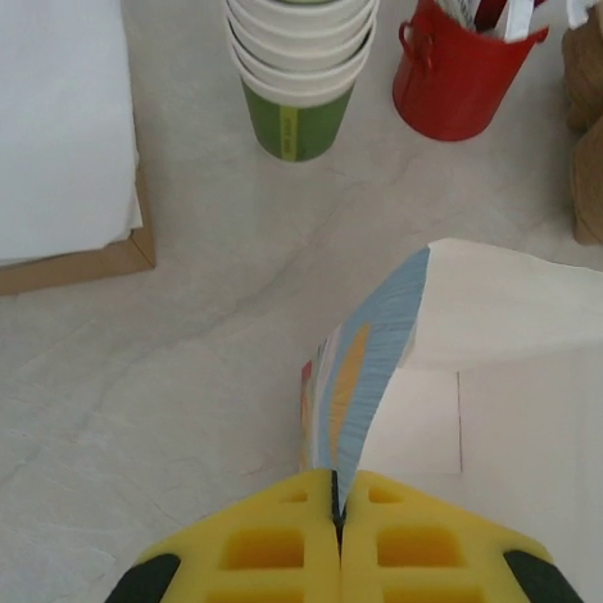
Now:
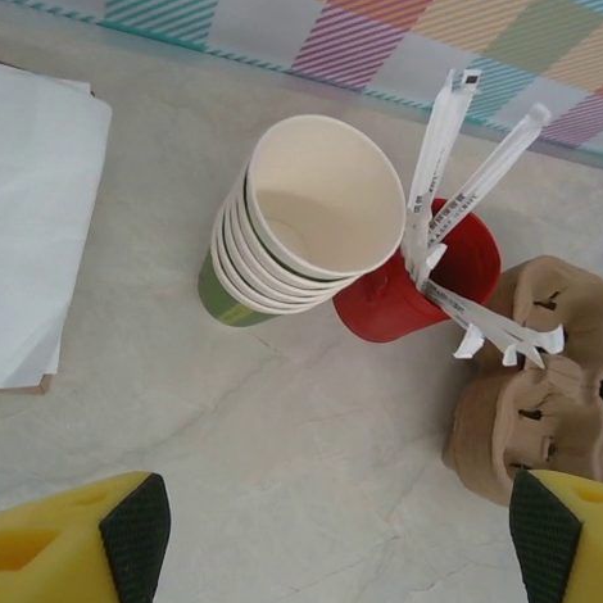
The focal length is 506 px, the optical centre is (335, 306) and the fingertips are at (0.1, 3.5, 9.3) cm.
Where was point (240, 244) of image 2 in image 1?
[240, 14]
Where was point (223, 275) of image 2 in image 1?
[249, 75]
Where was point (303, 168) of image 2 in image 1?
out of view
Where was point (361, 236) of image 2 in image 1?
out of view
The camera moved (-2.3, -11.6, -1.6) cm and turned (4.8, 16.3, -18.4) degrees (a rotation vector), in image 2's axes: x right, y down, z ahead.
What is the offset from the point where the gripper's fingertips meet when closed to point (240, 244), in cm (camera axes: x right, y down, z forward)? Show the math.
Match in image 1: (240, 14)
Lens distortion: small
Without the rotation = (240, 14) rotated by (-4.8, -16.3, 18.4) degrees = (187, 12)
Shift in y = 12 - 244 = -232 px
Pixels from centre = 12 - 306 = -294 px
Depth = (focal length * move down - pixels from centre * move ahead) / shift = (506 * (-11.6) - (-294) * (-1.6)) / (-232) = (-5869.6 - 470.4) / (-232) = -6340 / (-232) = 27.3 cm
Right of the camera = (x - centre x) * depth / focal length = (240 - 335) * 27.3 / 506 = -5.1 cm
Down from the camera = (y - centre y) * depth / focal length = (244 - 306) * 27.3 / 506 = -3.3 cm
From the fingertips = (right, down, depth) - fingertips = (-5.1, -3.3, 27.3) - (0.1, 3.5, 9.3) = (-5.2, -6.8, 18.0) cm
Would the fingertips close on that exact spot? no
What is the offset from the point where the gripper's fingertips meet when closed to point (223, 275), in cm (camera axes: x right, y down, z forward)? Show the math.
Match in image 1: (249, 75)
Lens distortion: small
Without the rotation = (249, 75) rotated by (-4.8, -16.3, 18.4) degrees = (175, 71)
Shift in y = 71 - 275 = -204 px
Pixels from centre = 71 - 306 = -235 px
Depth = (focal length * move down - pixels from centre * move ahead) / shift = (506 * (-11.6) - (-235) * (-1.6)) / (-204) = (-5869.6 - 376) / (-204) = -6245.6 / (-204) = 30.6 cm
Right of the camera = (x - centre x) * depth / focal length = (223 - 335) * 30.6 / 506 = -6.8 cm
Down from the camera = (y - centre y) * depth / focal length = (275 - 306) * 30.6 / 506 = -1.9 cm
From the fingertips = (right, down, depth) - fingertips = (-6.8, -1.9, 30.6) - (0.1, 3.5, 9.3) = (-6.9, -5.4, 21.3) cm
Would the fingertips close on that exact spot? no
